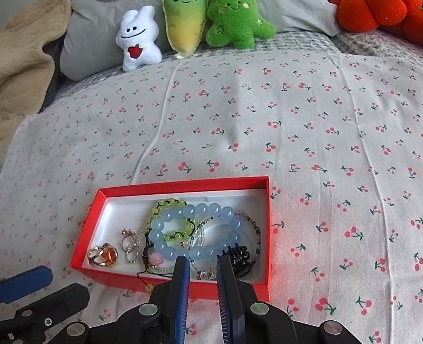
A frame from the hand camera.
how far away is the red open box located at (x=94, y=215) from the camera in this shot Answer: 22.7 centimetres
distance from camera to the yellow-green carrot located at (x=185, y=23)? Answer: 49.8 centimetres
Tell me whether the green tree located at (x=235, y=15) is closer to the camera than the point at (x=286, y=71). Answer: no
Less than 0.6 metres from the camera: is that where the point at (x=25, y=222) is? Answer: yes
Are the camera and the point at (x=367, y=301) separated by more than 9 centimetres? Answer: yes
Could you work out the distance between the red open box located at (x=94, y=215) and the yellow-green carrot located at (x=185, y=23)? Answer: 49.3 centimetres
